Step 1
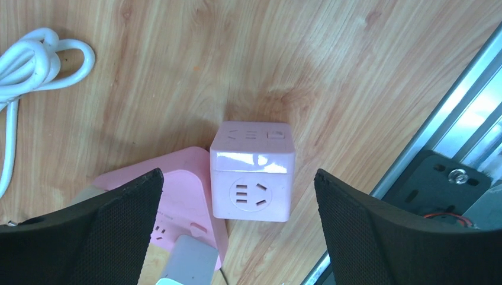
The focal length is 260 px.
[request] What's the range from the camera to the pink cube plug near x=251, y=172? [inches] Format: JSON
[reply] {"value_in": 6.9}
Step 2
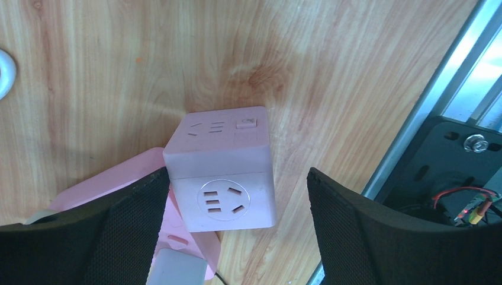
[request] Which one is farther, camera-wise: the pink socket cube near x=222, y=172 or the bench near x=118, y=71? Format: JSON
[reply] {"value": "bench"}
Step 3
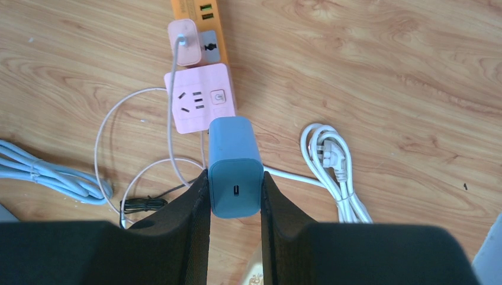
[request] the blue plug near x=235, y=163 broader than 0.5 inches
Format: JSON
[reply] {"value": true}
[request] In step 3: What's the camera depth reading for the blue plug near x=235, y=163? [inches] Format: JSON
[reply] {"value_in": 4.8}
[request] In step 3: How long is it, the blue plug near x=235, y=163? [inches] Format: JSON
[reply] {"value_in": 2.3}
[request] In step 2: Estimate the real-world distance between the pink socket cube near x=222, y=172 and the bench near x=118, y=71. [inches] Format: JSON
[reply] {"value_in": 4.2}
